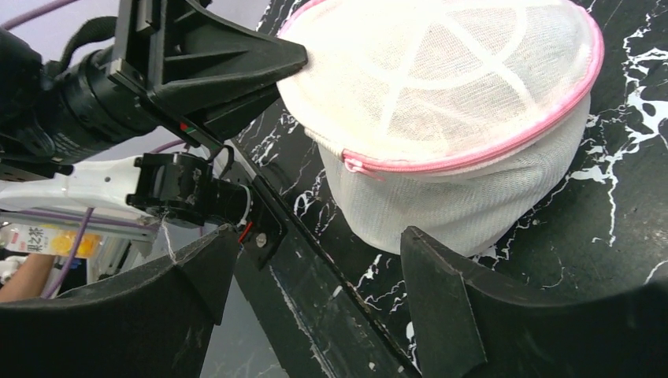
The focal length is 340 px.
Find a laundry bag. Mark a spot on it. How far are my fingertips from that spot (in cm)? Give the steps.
Where the fingertips would meet: at (316, 233), depth ≈ 14.9 cm
Laundry bag: at (437, 96), depth ≈ 15.7 cm
Ahead = object depth - fingertip depth = 15.7 - 14.9 = 0.8 cm
Right of the fingertips ≈ 5.5 cm
Down from the fingertips ≈ -6.2 cm
Distance = √(ahead² + right² + down²) = √(0.8² + 5.5² + (-6.2)²) = 8.3 cm
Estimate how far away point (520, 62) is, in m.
0.152
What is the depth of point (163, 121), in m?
0.198
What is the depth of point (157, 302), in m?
0.081
